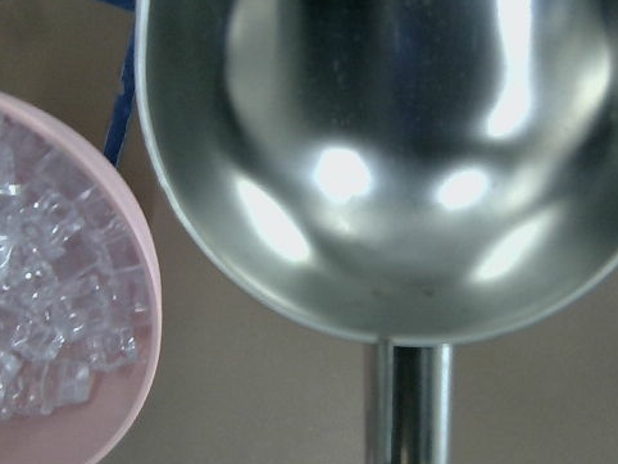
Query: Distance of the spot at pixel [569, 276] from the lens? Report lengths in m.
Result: around 0.118 meters
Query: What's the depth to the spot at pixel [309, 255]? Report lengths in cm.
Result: around 12.0 centimeters
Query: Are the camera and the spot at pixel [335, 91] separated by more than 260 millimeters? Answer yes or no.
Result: no
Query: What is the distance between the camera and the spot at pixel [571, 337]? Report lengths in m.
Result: around 0.380 meters
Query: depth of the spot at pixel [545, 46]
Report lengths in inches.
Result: around 5.0 inches
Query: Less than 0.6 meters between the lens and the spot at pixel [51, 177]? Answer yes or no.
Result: yes
